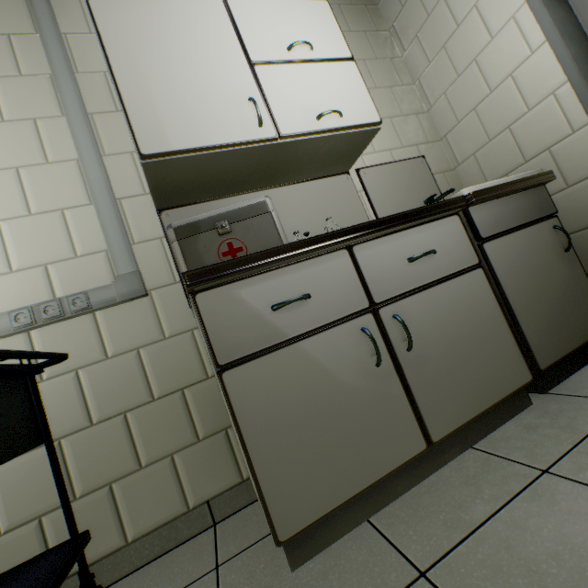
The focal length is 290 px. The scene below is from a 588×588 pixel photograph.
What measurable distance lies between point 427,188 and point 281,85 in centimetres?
124

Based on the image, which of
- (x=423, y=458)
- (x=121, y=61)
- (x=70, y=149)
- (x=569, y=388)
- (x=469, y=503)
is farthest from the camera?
(x=70, y=149)

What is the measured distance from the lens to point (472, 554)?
2.39 ft

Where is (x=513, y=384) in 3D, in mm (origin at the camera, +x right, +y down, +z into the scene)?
(908, 375, 1218)

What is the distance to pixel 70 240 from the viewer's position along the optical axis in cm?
139

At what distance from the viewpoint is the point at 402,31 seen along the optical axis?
88.9 inches

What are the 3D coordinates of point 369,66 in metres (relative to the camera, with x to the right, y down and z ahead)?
(0.57, -1.71, 2.21)

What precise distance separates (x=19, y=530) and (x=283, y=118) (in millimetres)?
2007

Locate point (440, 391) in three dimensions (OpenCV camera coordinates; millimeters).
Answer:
(555, 371, 1113)

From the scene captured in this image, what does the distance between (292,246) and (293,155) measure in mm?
757

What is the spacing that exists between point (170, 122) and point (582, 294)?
2.10 metres

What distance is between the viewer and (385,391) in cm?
105

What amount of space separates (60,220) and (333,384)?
1.46 meters

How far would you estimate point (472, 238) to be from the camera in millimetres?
1365

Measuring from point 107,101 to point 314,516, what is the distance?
213cm

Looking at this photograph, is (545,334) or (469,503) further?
(545,334)

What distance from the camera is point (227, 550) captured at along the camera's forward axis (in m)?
1.09

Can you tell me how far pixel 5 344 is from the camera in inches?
48.6

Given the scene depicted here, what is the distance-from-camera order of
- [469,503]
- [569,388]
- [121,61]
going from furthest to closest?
[569,388] > [121,61] > [469,503]

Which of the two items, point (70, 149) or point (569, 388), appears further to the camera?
point (70, 149)

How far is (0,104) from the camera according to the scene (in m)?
1.43

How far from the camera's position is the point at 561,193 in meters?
1.69

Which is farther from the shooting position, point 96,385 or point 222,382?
point 96,385
